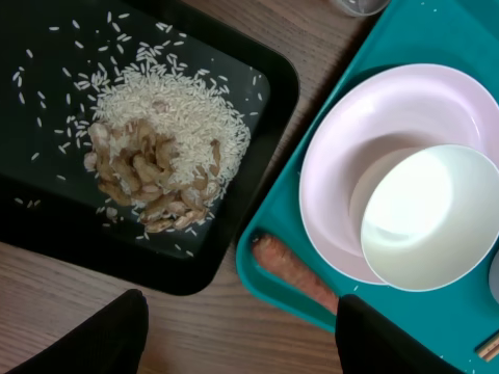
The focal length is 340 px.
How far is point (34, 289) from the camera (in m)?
0.275
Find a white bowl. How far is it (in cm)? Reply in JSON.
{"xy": [435, 212], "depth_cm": 29.8}
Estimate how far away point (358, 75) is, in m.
0.261
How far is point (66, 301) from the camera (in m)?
0.282
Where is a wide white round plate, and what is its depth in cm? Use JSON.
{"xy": [421, 105], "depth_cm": 27.1}
